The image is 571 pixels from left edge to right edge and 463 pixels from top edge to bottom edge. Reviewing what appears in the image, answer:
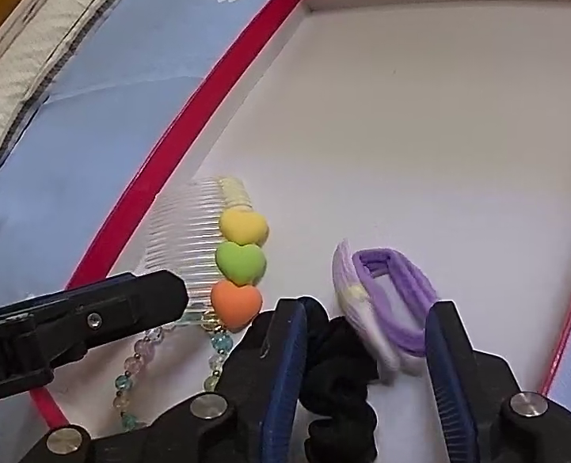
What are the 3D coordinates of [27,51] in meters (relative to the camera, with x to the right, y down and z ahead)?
(-0.332, -0.212, 0.521)

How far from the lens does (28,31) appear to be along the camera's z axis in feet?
1.75

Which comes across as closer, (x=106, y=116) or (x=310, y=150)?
(x=310, y=150)

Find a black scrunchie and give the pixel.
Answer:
(324, 445)

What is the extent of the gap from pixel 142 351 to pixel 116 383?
2.0 cm

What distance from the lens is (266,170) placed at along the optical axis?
235mm

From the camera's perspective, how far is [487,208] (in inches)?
6.32

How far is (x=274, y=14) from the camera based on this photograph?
0.921ft

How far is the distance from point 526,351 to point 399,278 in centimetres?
4.6

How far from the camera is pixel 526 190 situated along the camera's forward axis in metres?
0.15

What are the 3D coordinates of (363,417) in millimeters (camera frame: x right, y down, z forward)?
(21, 55, 135)

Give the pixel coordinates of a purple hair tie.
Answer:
(387, 302)

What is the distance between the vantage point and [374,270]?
15.9 cm

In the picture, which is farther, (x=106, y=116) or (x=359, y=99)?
(x=106, y=116)

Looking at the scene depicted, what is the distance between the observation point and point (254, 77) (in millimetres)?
280

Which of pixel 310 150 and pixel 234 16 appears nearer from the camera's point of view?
pixel 310 150

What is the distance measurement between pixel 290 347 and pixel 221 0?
1.136 feet

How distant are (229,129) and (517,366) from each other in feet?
0.66

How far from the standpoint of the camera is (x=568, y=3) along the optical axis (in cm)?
18.1
